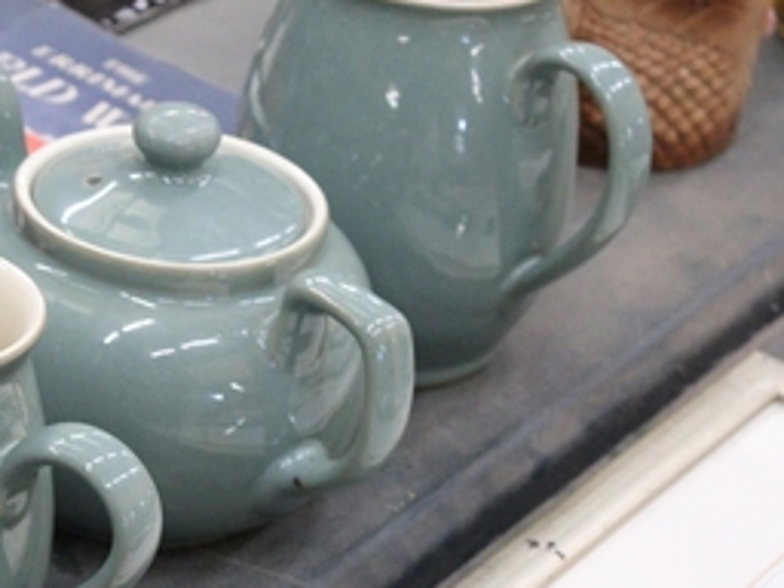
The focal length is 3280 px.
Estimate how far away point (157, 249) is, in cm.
104.2
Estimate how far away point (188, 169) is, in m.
1.06
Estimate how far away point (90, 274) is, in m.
1.04
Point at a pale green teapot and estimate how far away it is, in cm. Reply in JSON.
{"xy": [185, 307], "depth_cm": 103.5}
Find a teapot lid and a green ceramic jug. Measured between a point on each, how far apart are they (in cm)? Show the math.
Teapot lid: at (173, 194), depth: about 105.9 cm
Green ceramic jug: at (442, 111), depth: about 112.1 cm
Gap in the image plane: about 9.9 cm
Depth gap = 112.1 - 105.9 = 6.2 cm
Total distance = sqrt(gap in the image plane^2 + depth gap^2) = sqrt(9.9^2 + 6.2^2) = 11.7 cm
